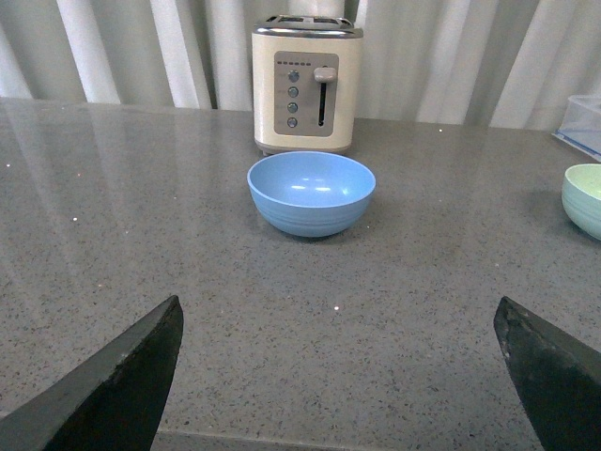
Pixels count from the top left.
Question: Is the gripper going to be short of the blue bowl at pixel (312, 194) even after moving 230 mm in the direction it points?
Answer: Yes

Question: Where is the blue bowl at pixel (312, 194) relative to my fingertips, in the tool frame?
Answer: In the end effector's own frame, reaching the blue bowl at pixel (312, 194) takes a move of 6 mm to the right, 122 mm down and 344 mm forward.

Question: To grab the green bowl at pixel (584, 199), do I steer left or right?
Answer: Hmm, right.

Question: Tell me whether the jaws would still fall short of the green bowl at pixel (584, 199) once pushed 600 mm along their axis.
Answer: No

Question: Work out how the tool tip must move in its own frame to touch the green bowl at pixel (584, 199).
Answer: It's 289 mm to the right, 97 mm down and 275 mm forward in the gripper's frame.

